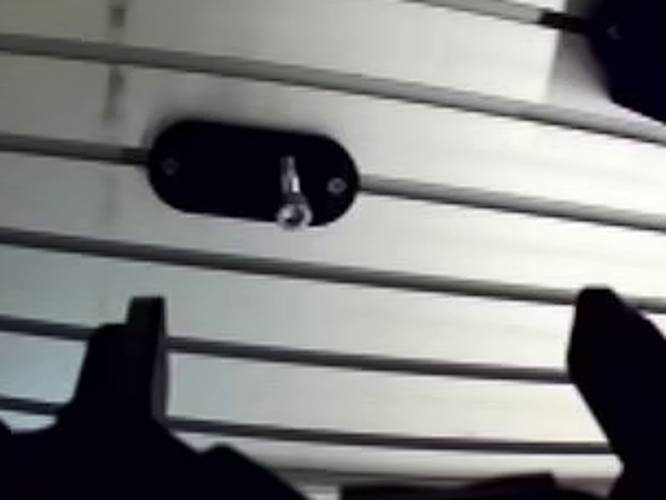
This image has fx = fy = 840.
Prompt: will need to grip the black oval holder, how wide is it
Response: around 4.6 cm

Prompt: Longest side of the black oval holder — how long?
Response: around 10.7 cm

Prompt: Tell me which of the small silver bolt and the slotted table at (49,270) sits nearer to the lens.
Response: the small silver bolt

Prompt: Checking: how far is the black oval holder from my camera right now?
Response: around 40.8 cm

